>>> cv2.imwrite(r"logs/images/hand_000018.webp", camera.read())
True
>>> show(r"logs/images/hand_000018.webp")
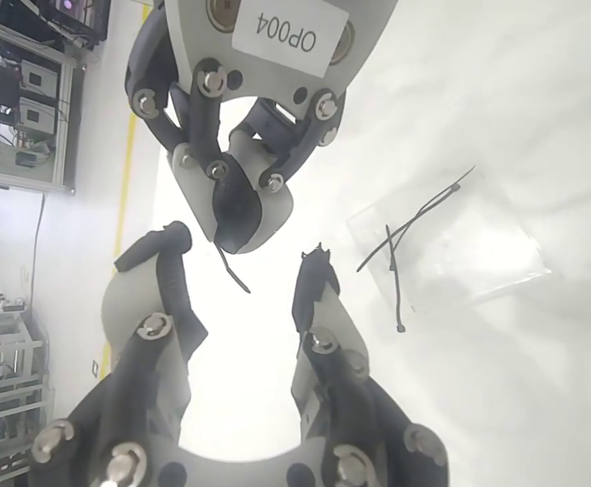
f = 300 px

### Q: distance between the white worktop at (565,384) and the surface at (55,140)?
~135.3 inches

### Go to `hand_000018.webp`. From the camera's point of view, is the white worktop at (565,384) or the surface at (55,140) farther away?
the surface at (55,140)

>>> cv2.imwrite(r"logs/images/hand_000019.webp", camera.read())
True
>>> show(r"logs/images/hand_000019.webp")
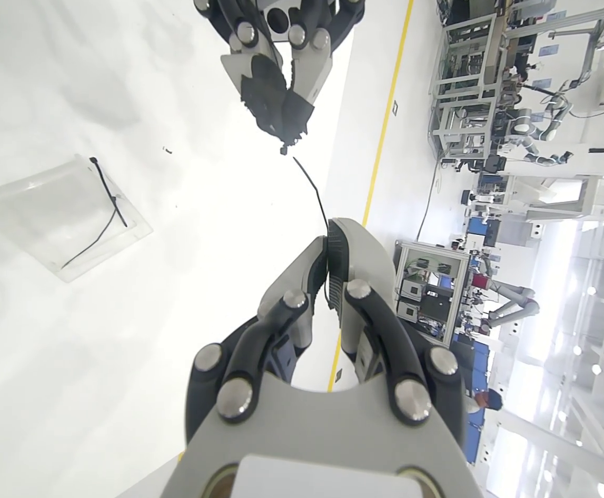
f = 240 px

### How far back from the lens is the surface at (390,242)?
~117.6 inches

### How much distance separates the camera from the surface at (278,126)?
~5.0 inches

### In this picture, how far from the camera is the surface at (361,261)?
~3.8 inches

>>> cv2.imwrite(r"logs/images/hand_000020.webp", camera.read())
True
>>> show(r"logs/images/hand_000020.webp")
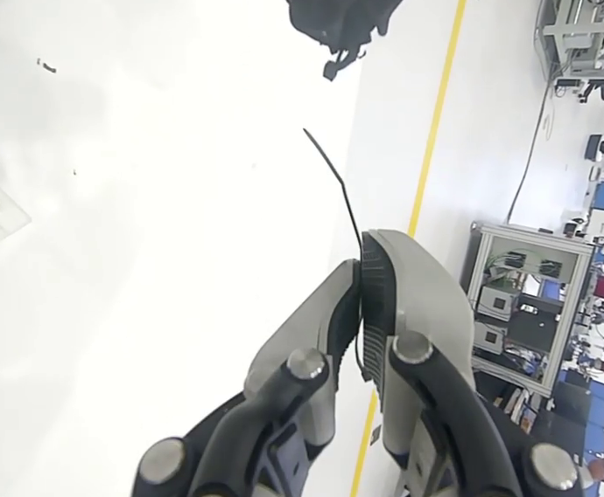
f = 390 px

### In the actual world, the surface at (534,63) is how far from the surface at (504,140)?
~32.3 inches

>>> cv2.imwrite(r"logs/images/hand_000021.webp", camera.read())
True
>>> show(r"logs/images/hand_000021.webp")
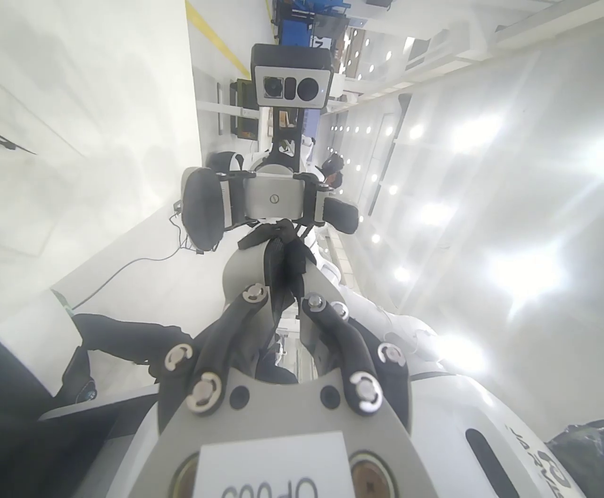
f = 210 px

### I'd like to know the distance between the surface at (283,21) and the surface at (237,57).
~111.0 inches

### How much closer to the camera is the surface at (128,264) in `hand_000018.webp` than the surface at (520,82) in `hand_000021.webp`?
131.8 inches

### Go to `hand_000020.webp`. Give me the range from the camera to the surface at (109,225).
~14.9 inches

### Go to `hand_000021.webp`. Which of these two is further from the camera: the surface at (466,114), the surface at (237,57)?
the surface at (466,114)

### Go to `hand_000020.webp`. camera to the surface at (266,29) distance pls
~17.5 inches

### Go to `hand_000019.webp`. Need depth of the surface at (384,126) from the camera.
~86.8 inches

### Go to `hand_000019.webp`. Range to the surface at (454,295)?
~110.3 inches

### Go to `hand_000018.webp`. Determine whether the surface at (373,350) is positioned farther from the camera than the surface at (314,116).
yep

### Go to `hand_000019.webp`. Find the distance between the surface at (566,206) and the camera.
~165.6 inches

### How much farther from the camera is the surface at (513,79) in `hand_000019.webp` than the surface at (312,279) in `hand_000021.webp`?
109.9 inches

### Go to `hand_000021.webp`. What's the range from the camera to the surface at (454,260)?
~168.1 inches

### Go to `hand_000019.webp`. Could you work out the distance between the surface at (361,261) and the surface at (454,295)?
~132.0 inches

